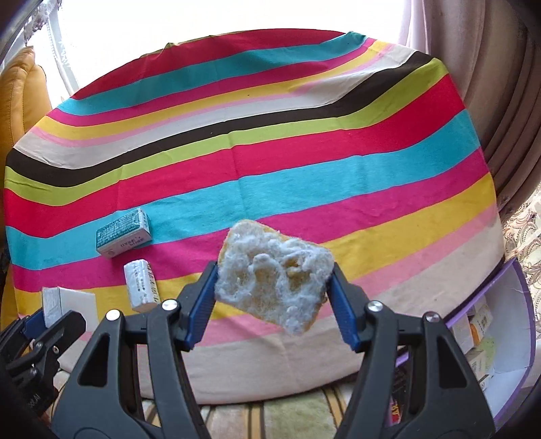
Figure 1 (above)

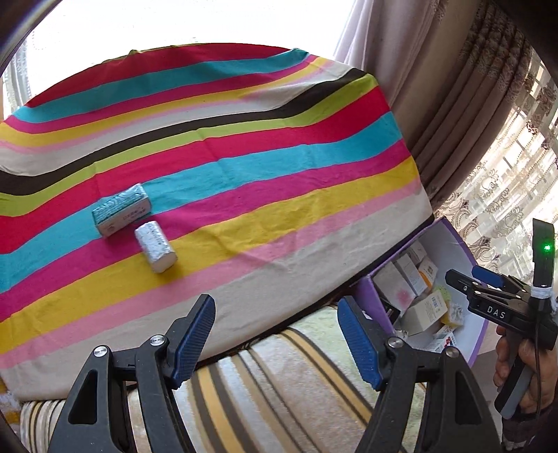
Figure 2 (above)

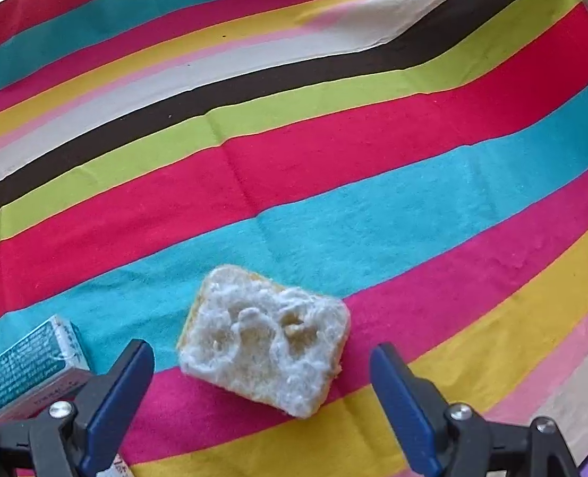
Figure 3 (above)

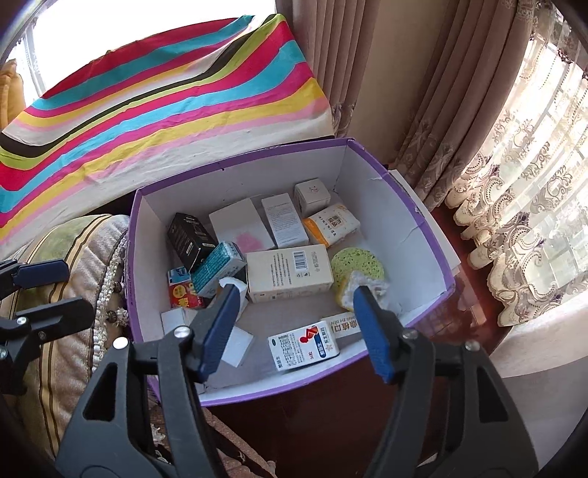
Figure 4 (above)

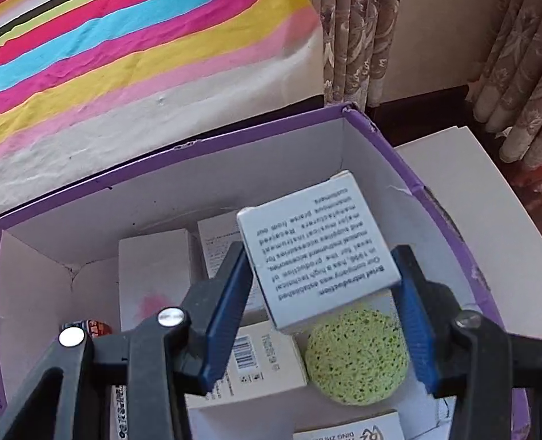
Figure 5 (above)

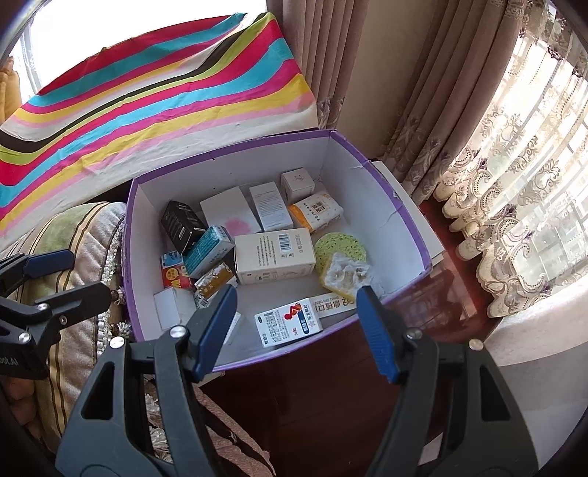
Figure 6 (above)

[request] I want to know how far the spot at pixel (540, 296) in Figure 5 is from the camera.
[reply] 25.2 cm
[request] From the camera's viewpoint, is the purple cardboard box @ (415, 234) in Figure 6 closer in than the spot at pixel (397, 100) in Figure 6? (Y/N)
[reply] Y
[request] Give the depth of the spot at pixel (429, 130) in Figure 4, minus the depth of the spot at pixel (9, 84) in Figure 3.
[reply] 45.3 cm
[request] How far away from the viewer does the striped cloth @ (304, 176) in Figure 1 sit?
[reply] 24.6 cm
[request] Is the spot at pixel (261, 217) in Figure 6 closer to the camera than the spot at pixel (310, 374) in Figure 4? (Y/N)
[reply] N
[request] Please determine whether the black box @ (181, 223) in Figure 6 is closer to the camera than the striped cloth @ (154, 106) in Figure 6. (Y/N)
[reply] Y
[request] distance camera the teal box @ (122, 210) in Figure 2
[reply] 18.6 cm
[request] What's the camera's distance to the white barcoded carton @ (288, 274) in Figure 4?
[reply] 25.0 cm
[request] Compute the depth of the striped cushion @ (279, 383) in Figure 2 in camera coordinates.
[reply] 12.9 cm
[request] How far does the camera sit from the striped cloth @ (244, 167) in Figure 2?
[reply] 29.2 cm
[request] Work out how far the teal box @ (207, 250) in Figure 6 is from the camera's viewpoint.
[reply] 25.2 cm
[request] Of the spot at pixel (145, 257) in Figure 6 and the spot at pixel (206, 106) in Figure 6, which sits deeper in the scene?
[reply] the spot at pixel (206, 106) in Figure 6
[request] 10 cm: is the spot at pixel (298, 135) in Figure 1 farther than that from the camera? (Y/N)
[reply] Y
